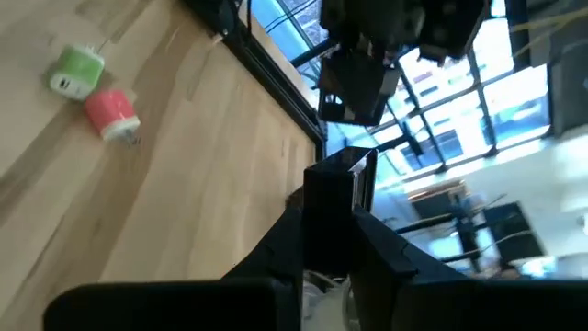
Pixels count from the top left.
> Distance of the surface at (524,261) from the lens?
I'd estimate 254 cm.
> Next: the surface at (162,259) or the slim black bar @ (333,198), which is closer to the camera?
The slim black bar @ (333,198) is closest.
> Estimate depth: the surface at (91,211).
Approximately 24 cm.
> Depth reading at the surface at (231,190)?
Roughly 39 cm.
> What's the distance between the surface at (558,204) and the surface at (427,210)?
They're about 154 cm apart.
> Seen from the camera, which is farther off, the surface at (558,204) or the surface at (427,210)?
the surface at (427,210)
